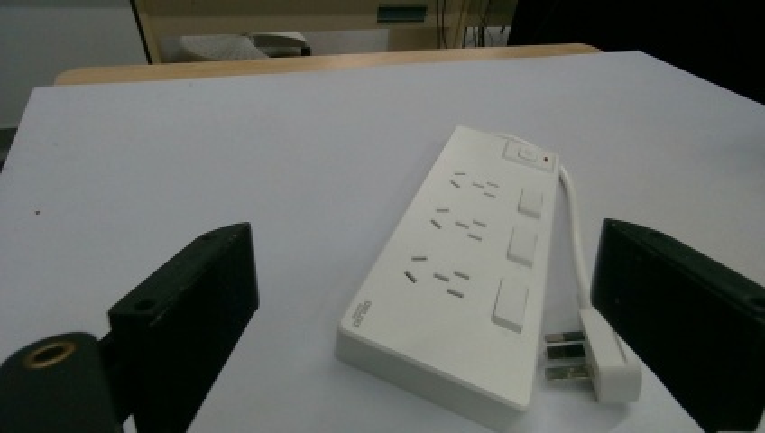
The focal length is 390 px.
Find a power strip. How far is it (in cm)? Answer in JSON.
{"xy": [439, 329], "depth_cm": 17.5}
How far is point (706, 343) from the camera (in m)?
0.068
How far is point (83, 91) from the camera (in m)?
0.352
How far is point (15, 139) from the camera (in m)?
0.287
